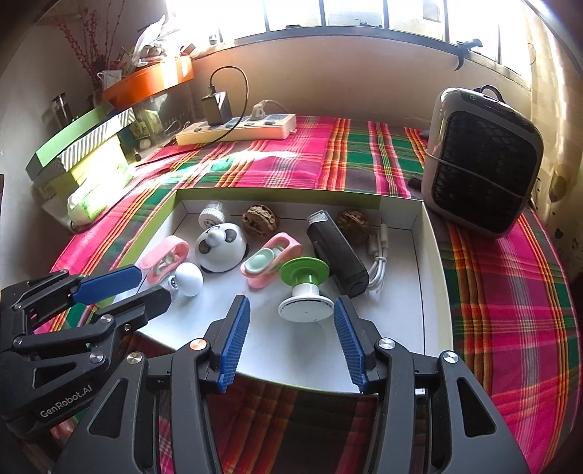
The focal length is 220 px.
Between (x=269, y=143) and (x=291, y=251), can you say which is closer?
(x=291, y=251)

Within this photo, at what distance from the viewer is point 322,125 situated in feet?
1.259

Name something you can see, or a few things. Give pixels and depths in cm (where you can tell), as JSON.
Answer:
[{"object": "power strip", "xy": [237, 129], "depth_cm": 35.8}, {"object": "ribbed cap", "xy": [210, 216], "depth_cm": 19.0}, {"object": "green-topped spool", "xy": [305, 288], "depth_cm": 13.0}, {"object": "white cable", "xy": [377, 260]}, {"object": "heater", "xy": [481, 160]}, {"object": "panda dome", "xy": [220, 248], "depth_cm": 17.2}]

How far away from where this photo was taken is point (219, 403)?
0.363 feet

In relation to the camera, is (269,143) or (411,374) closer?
(411,374)

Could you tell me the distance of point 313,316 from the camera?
0.133 metres

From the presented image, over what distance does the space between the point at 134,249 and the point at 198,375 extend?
150mm

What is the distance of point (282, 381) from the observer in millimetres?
119

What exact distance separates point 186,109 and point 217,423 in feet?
2.259

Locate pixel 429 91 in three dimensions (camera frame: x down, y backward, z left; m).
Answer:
(-0.330, -0.330, -0.301)

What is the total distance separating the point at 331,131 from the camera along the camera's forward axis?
1.179 feet

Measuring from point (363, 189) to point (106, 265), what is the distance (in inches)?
12.35

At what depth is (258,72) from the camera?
1.421 ft

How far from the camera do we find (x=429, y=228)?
5.63 inches

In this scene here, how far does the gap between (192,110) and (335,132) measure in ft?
1.474

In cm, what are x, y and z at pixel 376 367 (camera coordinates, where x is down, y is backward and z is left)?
(4.5, -6.9, -3.2)

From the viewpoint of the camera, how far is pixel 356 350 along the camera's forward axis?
0.077 metres

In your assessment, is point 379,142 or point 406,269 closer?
point 406,269
